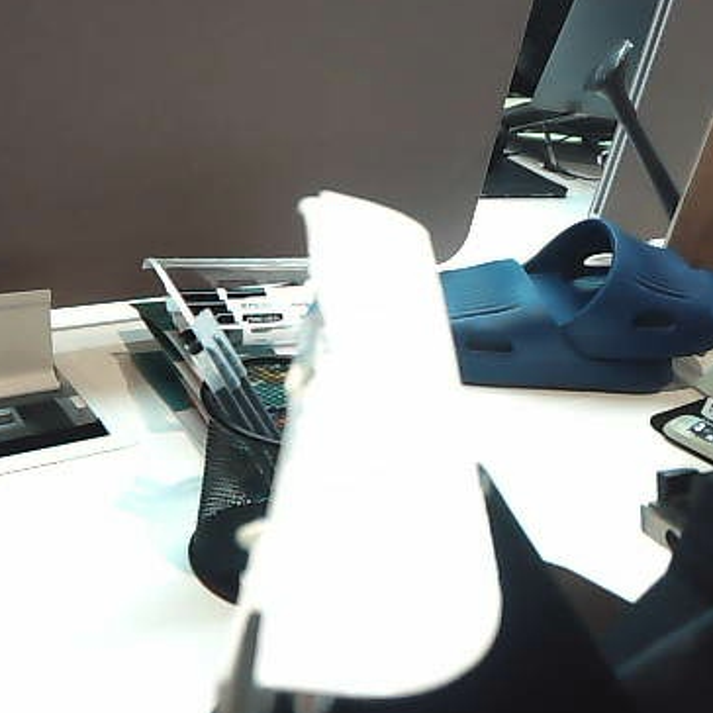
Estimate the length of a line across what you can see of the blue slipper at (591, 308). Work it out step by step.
Actual span ≈ 13.6 cm
Edges: (591, 220), (591, 388)
Apparent span = 388 - 220 = 168 px
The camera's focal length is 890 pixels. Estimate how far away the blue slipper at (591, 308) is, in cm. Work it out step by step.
Depth = focal length × actual span / apparent span = 890 × 13.6 / 168 = 72.0 cm
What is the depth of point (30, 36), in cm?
53.3
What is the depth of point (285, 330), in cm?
56.2
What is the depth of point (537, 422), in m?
0.655
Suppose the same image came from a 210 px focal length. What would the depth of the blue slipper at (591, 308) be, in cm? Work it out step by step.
Depth = focal length × actual span / apparent span = 210 × 13.6 / 168 = 17.0 cm
